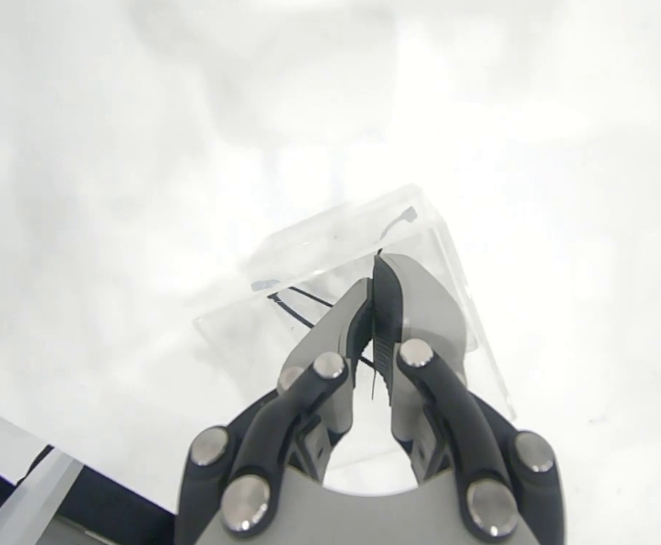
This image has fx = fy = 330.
Query: Range to the point at 288,180? Roughly is fine. Say it as you would aloud.
Result: five inches
Query: Please report the distance between the lens and the point at 283,77. Roughly is fine. Say it as you would aloud.
Result: five inches
Query: How far does the camera sit from the point at 341,344? Roughly is fine. Say it as you would aloud.
Result: four inches
Query: Quick one: depth of the point at 70,283? Roughly is fine. Say it as you would aloud.
Result: seven inches
Query: Which lies at the greater depth: the point at 138,224 or the point at 554,254?
Result: the point at 138,224
Query: Please verify whether the lens is less than 9 inches from the point at 180,296.
Result: yes
